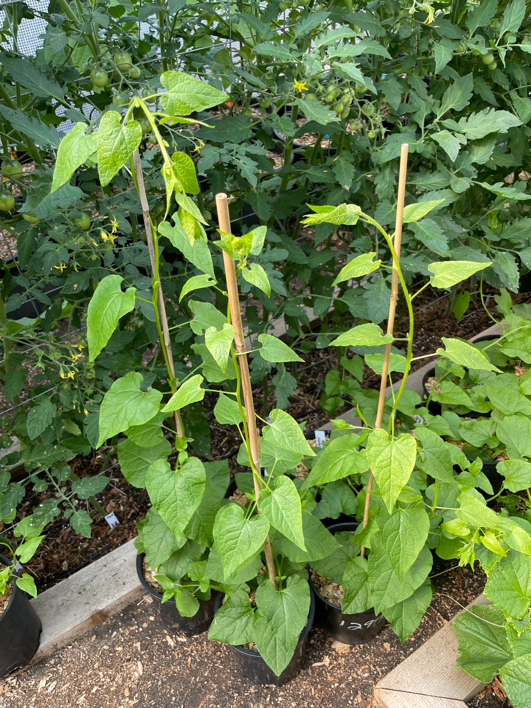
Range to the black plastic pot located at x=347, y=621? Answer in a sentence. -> In this image, the depth of the black plastic pot located at x=347, y=621 is roughly 1.39 m.
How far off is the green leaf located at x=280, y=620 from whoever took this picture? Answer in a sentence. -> In this image, the depth of the green leaf located at x=280, y=620 is roughly 1.25 m.
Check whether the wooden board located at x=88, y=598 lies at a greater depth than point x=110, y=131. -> Yep
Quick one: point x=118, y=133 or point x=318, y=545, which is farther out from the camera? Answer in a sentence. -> Depth comparison of point x=318, y=545 and point x=118, y=133: the farther is point x=318, y=545.
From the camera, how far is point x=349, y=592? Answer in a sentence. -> The photo places point x=349, y=592 at a depth of 1.31 m.
